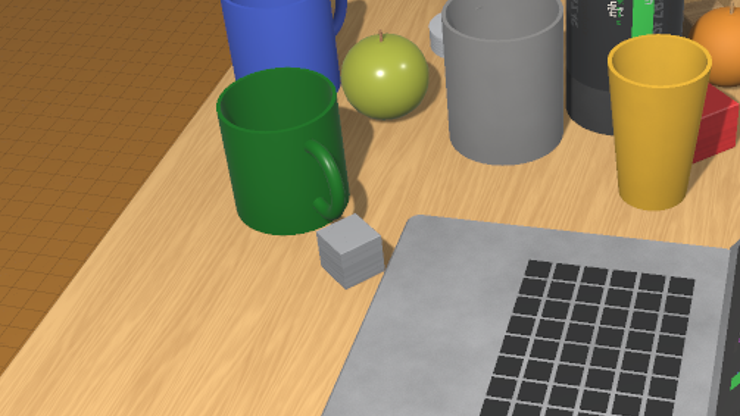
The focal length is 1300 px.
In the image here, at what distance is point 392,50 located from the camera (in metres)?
1.019

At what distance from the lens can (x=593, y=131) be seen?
1.016m

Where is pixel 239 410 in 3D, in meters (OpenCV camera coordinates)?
(-0.082, 0.127, 0.812)

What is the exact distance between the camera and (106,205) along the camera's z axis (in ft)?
8.047

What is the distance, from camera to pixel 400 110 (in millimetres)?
1031

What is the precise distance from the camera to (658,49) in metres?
0.914

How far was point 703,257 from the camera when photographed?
2.846 ft

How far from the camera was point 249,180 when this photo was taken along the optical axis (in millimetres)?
927

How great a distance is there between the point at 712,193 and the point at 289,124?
12.53 inches

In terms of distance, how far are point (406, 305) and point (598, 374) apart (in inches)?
5.48

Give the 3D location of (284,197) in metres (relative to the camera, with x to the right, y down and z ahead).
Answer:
(-0.061, -0.007, 0.928)

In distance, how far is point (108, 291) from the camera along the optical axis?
91.8 cm
